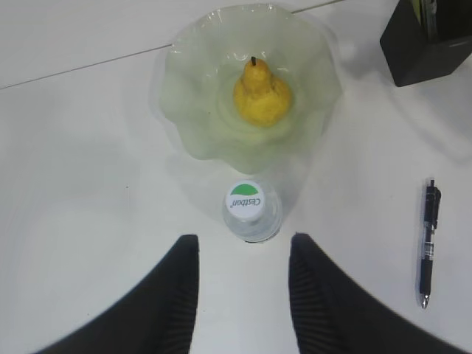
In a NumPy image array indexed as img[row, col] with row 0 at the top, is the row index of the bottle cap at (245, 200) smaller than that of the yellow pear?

No

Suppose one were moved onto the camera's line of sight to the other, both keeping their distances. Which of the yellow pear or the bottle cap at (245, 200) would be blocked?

The yellow pear

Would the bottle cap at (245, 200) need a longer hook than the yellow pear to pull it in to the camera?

No

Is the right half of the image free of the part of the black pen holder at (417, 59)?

No

